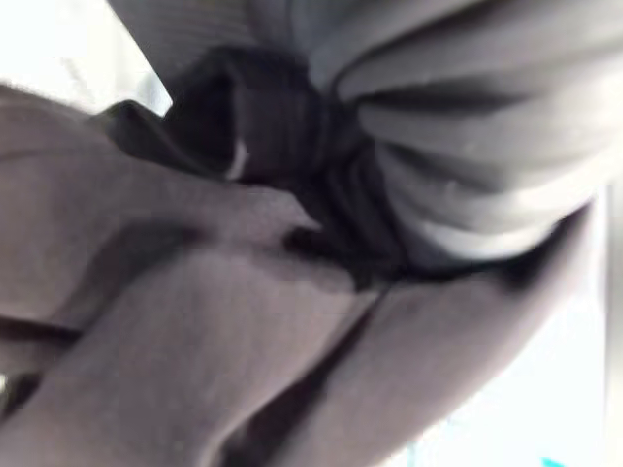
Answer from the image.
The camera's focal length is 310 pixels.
**Question:** Checking: how far is the spot at column 2, row 103 from my camera right now?
**Answer:** 0.074 meters

**Question:** I need to know if the spot at column 538, row 70 is closer than 0.091 meters to the camera.
**Answer:** yes

**Question:** Please tell me the depth of the spot at column 1, row 127 as seen from the camera.
**Answer:** 0.073 meters

**Question:** Give the depth of the spot at column 254, row 51 relative to the camera.
**Answer:** 0.075 meters

